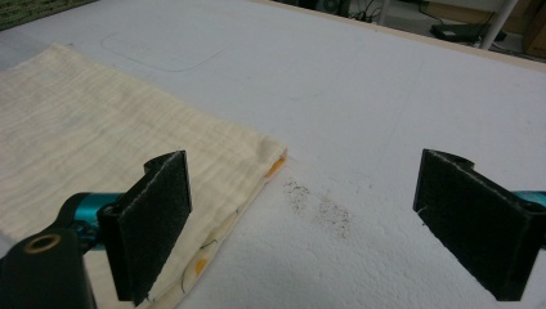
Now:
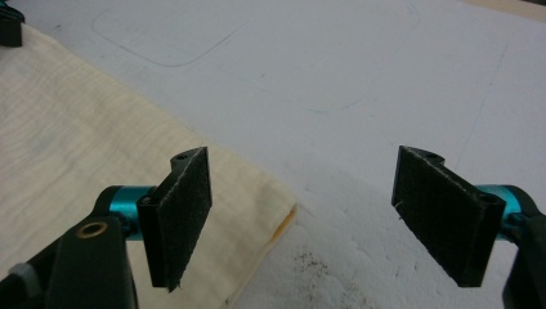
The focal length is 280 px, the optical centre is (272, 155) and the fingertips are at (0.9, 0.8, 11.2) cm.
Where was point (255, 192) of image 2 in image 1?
[256, 147]
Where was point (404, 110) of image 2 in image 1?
[355, 98]
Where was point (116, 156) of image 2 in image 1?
[141, 127]
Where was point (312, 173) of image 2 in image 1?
[292, 135]
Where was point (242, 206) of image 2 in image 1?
[247, 155]
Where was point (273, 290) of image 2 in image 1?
[270, 204]
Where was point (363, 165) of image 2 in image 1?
[329, 130]
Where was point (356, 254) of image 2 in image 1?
[327, 182]
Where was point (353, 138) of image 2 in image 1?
[320, 115]
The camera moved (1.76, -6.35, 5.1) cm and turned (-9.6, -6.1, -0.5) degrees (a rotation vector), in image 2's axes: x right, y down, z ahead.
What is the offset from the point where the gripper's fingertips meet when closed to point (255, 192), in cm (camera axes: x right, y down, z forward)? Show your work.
Match in image 1: (256, 147)
Lens distortion: small
Corrected for the turn = (256, 147) rotated by (9.6, 6.1, 0.5) degrees = (286, 99)
Disparity in y = 99 − 192 = -93 px
Pixels from centre = 99 − 155 = -56 px
Depth = (focal length × move down − pixels from centre × move ahead) ÷ disparity = (280 × (-6.35) − (-56) × 5.1) ÷ (-93) = (-1778 − (-285.6)) ÷ (-93) = -1492.4 ÷ (-93) = 16.0 cm
Right of the camera = (x − centre x) × depth ÷ focal length = (255 − 272) × 16.0 ÷ 280 = -1.0 cm
Down from the camera = (y − centre y) × depth ÷ focal length = (192 − 155) × 16.0 ÷ 280 = 2.1 cm
From the fingertips = (right, down, depth) − fingertips = (-1.0, 2.1, 16.0) − (0.9, 0.8, 11.2) = (-1.9, 1.3, 4.8) cm
Between the fingers? no
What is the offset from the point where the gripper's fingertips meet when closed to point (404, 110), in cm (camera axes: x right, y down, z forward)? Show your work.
Match in image 1: (355, 98)
Lens distortion: small
Corrected for the turn = (355, 98) rotated by (9.6, 6.1, 0.5) degrees = (395, 44)
Disparity in y = 44 − 110 = -66 px
Pixels from centre = 44 − 155 = -111 px
Depth = (focal length × move down − pixels from centre × move ahead) ÷ disparity = (280 × (-6.35) − (-111) × 5.1) ÷ (-66) = (-1778 − (-566.1)) ÷ (-66) = -1211.9 ÷ (-66) = 18.4 cm
Right of the camera = (x − centre x) × depth ÷ focal length = (404 − 272) × 18.4 ÷ 280 = 8.7 cm
Down from the camera = (y − centre y) × depth ÷ focal length = (110 − 155) × 18.4 ÷ 280 = -3.0 cm
From the fingertips = (right, down, depth) − fingertips = (8.7, -3.0, 18.4) − (0.9, 0.8, 11.2) = (7.8, -3.8, 7.2) cm
Between the fingers? no
